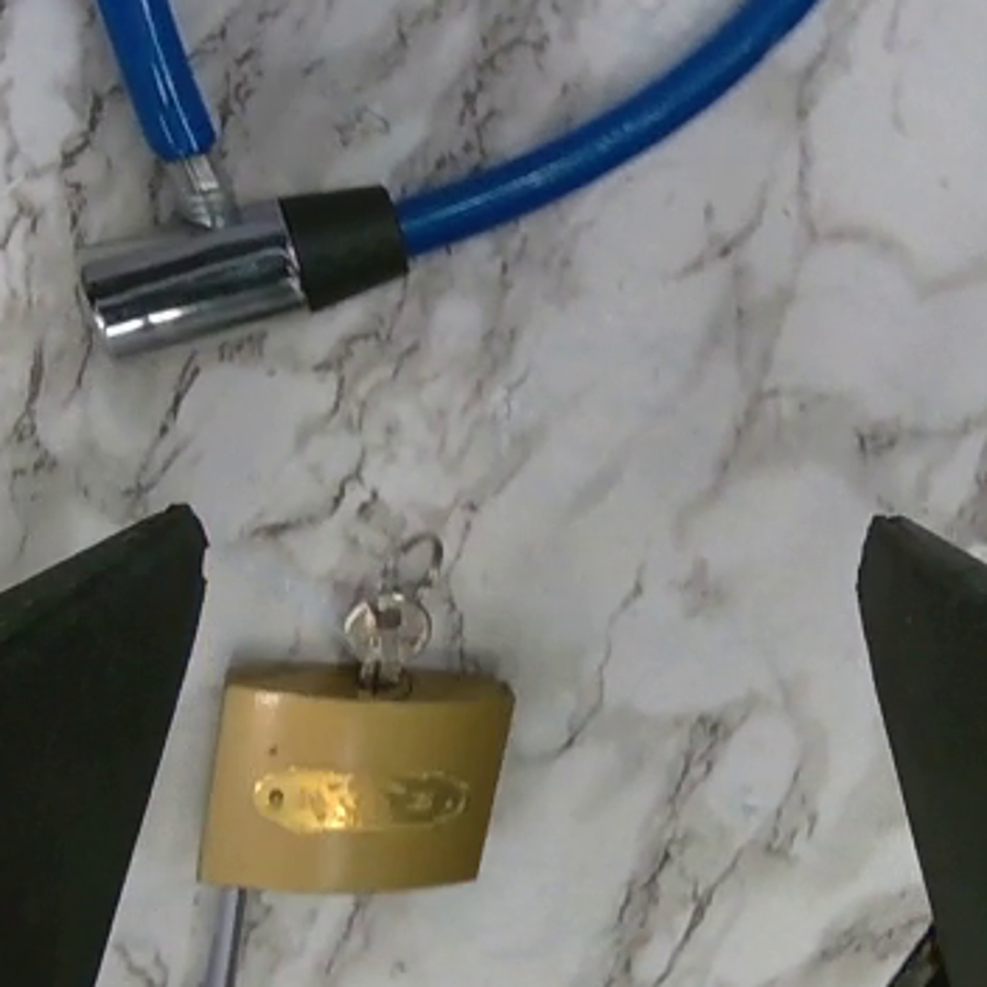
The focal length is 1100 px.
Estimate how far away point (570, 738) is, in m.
0.28
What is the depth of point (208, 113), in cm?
20.6
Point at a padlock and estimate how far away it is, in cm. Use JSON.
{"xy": [354, 789], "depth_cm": 24.8}
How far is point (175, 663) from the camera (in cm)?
13.6
